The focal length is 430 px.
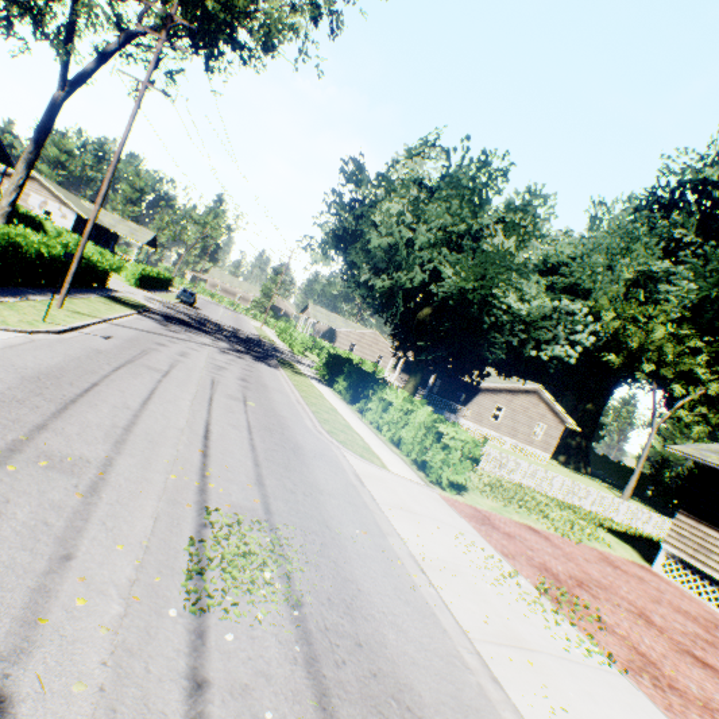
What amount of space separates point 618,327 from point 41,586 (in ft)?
165

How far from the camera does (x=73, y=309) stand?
1674 centimetres

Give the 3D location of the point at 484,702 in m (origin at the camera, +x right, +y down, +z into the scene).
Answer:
(1.46, 4.05, 5.12)

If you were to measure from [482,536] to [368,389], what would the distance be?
11731 mm

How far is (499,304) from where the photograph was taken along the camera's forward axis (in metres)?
16.3

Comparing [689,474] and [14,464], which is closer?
[14,464]

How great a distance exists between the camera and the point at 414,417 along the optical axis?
1732cm

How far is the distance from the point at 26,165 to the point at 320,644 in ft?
77.0

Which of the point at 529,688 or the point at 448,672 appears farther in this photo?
the point at 529,688

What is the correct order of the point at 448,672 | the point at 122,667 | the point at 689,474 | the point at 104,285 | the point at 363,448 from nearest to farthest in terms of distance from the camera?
1. the point at 122,667
2. the point at 448,672
3. the point at 363,448
4. the point at 104,285
5. the point at 689,474

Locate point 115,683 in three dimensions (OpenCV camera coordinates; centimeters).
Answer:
(-198, 262, 334)

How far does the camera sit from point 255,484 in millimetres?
8282

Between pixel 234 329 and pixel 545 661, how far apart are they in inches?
1510

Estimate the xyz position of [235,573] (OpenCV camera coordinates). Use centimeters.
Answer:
(-157, 270, 530)

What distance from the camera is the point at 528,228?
803 inches

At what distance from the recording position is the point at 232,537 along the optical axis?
20.2 ft

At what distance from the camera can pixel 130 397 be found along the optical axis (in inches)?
393

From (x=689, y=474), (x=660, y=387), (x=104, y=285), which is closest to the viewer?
(x=104, y=285)

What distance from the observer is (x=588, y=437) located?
55.4m

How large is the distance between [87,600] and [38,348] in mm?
8923

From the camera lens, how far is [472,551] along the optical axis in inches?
392

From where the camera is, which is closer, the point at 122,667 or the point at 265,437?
the point at 122,667

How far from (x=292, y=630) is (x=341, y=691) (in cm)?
83
